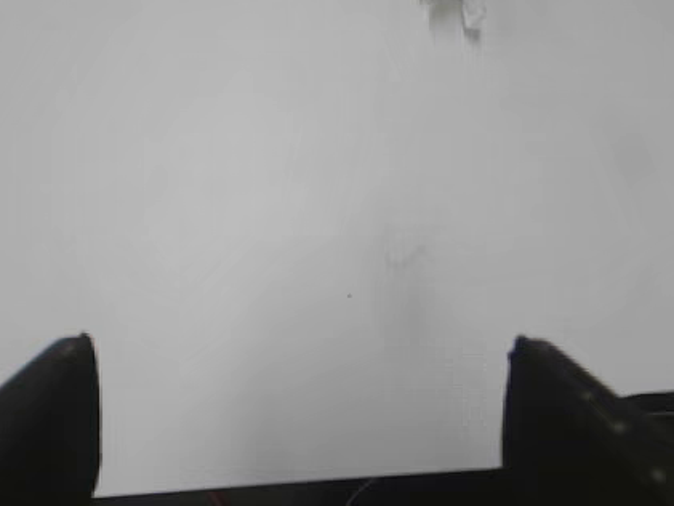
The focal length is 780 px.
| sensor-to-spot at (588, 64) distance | 352 mm |
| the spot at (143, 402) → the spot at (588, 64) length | 243 mm |
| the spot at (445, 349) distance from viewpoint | 341 mm |
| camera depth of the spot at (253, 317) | 339 mm |
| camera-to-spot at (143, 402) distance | 334 mm |
